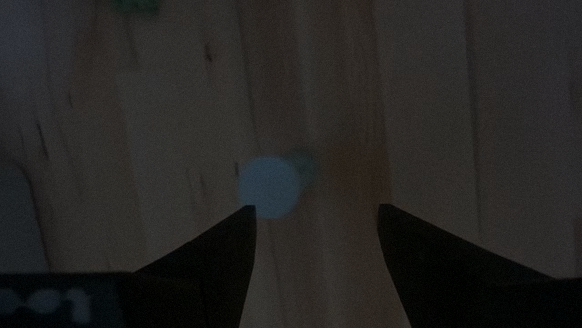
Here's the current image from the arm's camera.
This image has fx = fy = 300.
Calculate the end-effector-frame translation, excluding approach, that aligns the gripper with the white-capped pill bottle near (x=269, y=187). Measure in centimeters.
1.9 centimetres left and 0.8 centimetres up
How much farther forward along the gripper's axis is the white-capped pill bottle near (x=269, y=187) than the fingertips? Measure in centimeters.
1.0 centimetres
